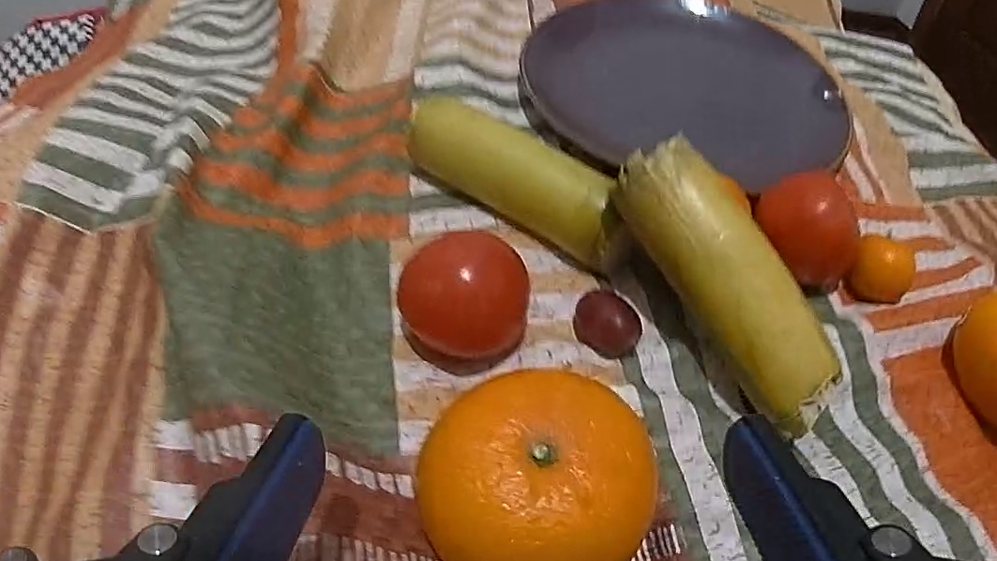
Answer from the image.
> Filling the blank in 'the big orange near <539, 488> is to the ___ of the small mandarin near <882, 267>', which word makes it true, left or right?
Left.
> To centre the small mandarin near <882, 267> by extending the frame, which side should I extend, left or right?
Right.
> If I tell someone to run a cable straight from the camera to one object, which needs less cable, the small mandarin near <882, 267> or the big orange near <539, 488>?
The big orange.
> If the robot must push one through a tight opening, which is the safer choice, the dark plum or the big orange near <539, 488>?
The dark plum.
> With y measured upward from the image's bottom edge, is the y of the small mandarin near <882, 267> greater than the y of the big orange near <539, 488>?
Yes.
